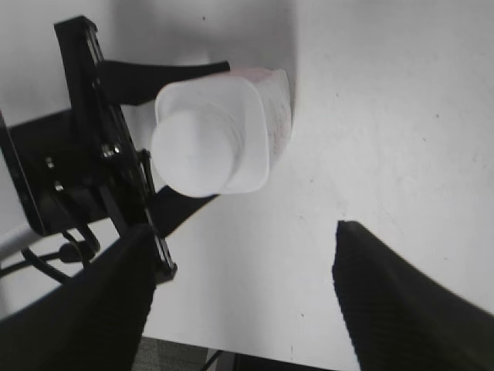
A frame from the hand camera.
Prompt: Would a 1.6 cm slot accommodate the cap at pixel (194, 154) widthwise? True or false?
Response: False

